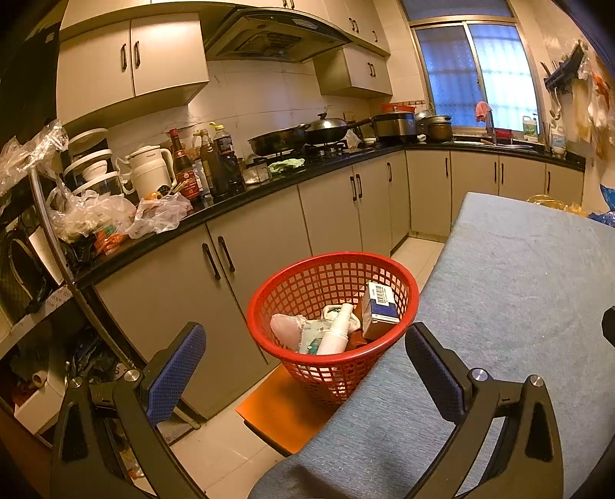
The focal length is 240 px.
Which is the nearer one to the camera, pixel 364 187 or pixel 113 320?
pixel 113 320

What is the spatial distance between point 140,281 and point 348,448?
645 mm

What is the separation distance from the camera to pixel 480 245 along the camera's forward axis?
30.5 cm

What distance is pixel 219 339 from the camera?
0.762 m

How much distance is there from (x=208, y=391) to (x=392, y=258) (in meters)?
1.453

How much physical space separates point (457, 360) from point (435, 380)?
12 millimetres

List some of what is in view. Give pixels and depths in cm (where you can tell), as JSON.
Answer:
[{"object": "white bottle", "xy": [338, 329], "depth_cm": 26.3}, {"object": "L-shaped black counter", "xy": [238, 191], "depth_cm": 75.0}, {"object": "hood", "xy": [268, 34]}, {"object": "light packet", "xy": [311, 338], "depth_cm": 27.6}, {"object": "orange stool", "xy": [277, 414], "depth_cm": 30.4}, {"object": "blue-white box", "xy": [379, 309], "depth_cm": 26.4}]

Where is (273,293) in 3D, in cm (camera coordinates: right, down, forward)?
(-4.7, 5.6, 33.5)

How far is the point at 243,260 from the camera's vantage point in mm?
777

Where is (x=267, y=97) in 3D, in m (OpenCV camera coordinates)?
(-0.243, -1.001, 1.245)

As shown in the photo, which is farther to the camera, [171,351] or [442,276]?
[442,276]

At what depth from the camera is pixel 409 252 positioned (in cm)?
167.5

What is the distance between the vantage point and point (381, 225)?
144.4 centimetres

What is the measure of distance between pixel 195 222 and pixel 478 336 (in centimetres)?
68.3

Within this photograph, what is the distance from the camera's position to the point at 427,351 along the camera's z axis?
8.3 cm

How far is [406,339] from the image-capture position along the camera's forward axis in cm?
10.4

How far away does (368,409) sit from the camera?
0.481ft

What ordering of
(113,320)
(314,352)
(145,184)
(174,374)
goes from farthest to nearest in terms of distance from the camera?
(145,184), (113,320), (314,352), (174,374)
